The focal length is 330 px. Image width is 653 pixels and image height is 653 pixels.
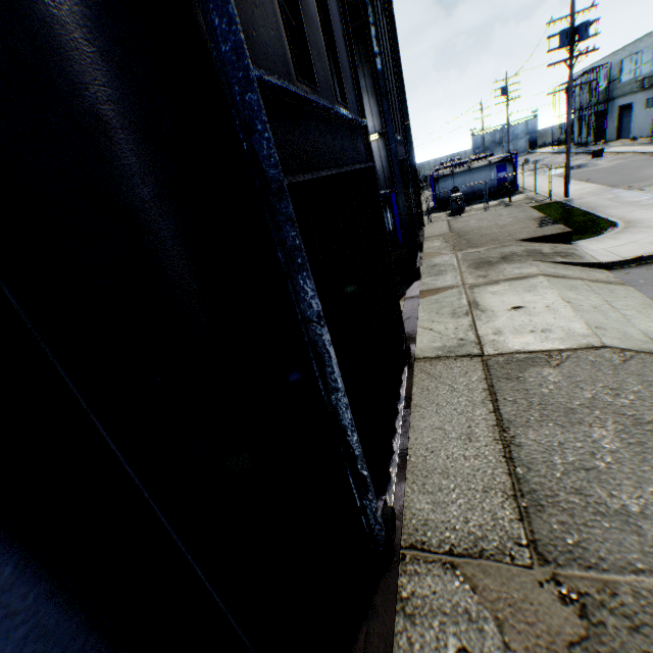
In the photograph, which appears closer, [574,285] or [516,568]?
[516,568]

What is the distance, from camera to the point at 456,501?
14.6 feet

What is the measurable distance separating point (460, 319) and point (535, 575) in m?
6.37

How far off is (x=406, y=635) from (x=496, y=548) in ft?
4.54

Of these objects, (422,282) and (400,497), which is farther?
(422,282)

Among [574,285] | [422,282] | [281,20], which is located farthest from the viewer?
[422,282]

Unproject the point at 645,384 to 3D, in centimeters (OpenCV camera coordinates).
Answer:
(530, 96, 543)

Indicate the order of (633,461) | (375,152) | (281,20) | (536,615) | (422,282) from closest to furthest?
(281,20) → (536,615) → (633,461) → (422,282) → (375,152)

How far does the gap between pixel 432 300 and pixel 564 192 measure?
17455 mm

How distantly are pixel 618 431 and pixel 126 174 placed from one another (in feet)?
21.7

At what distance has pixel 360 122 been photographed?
566 cm

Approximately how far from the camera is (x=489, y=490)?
14.6 feet

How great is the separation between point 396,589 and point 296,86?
5.36 m

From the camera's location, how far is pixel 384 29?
12.3 meters

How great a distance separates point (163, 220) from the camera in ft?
7.35

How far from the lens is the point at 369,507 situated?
3.79 m

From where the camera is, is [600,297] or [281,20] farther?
[600,297]

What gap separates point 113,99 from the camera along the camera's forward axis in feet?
6.51

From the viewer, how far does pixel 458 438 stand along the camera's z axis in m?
5.39

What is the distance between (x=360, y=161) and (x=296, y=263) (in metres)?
3.73

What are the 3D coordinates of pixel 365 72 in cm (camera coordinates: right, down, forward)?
(211, -1359, 1750)

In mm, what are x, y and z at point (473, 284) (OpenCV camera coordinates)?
(4964, -1426, 10992)

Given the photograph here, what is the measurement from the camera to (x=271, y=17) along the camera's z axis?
273 cm
